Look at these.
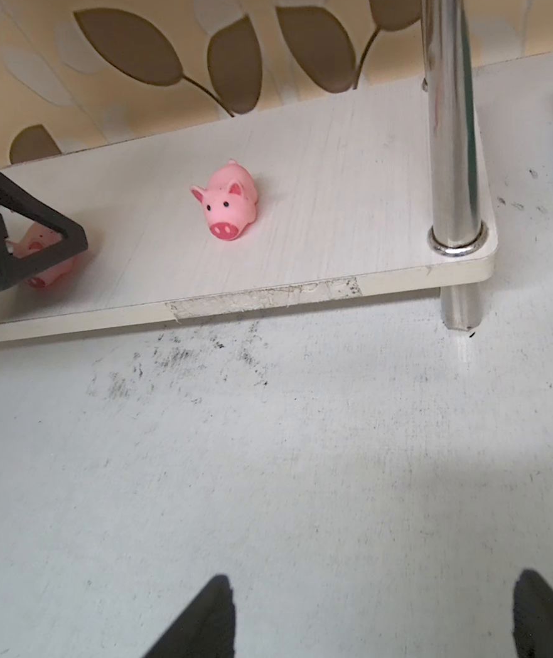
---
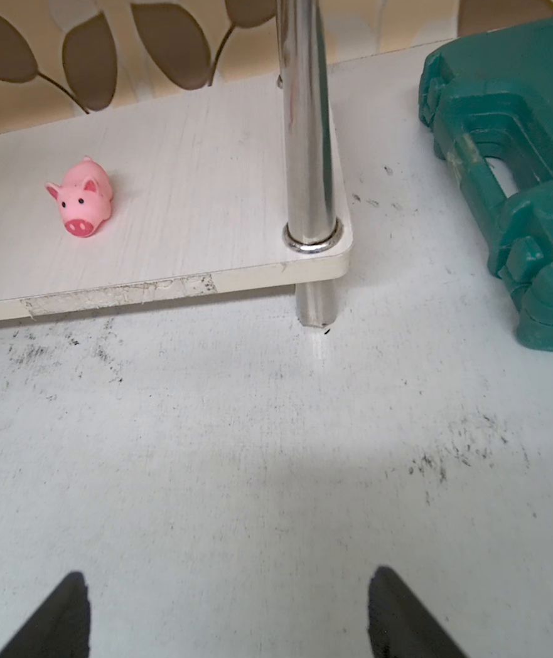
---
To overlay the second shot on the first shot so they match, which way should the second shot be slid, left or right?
right

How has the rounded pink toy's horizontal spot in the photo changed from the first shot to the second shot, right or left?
left

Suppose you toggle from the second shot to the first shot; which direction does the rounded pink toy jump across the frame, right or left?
right

